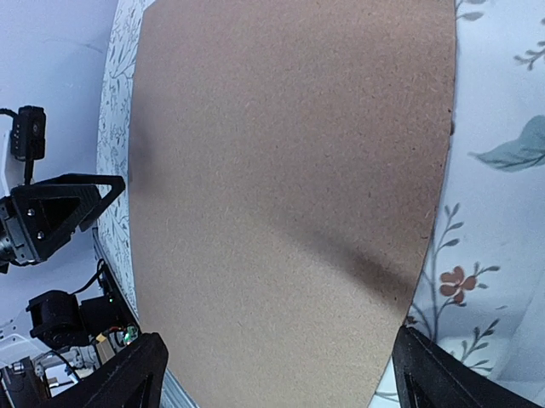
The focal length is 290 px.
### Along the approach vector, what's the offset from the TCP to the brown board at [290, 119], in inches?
2.6

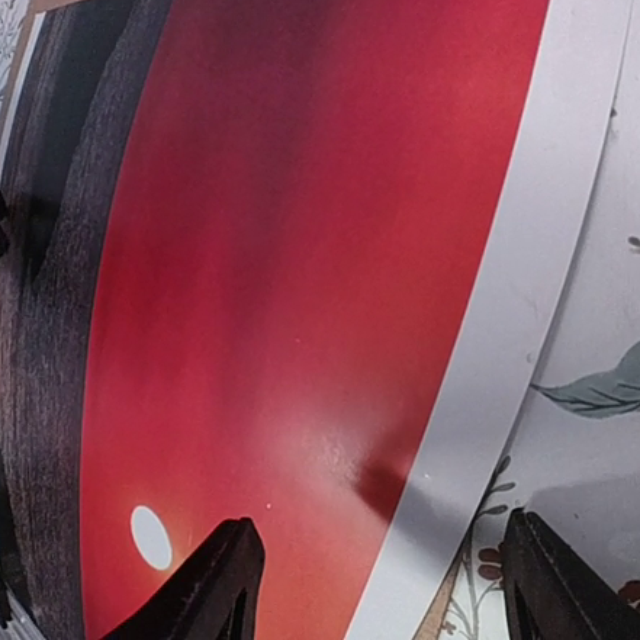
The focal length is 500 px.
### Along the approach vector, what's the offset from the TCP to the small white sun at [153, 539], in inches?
1.5

